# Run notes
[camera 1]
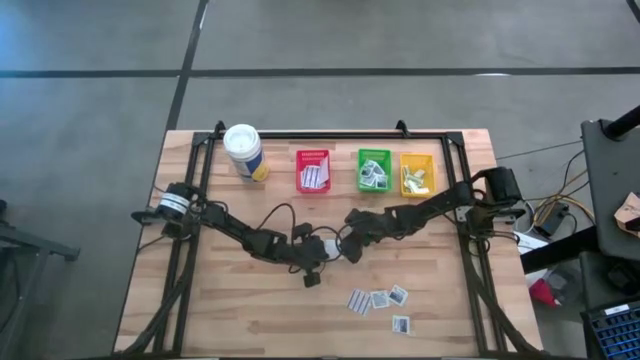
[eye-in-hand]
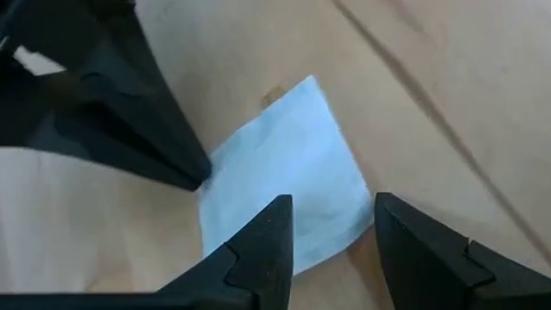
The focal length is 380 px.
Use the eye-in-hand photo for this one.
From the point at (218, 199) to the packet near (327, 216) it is 4 centimeters.
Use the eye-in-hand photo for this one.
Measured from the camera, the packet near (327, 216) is 11 centimeters away.
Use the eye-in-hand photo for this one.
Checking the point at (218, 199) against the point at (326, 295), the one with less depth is the point at (326, 295).
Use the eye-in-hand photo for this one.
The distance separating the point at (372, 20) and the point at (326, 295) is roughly 8 centimeters.
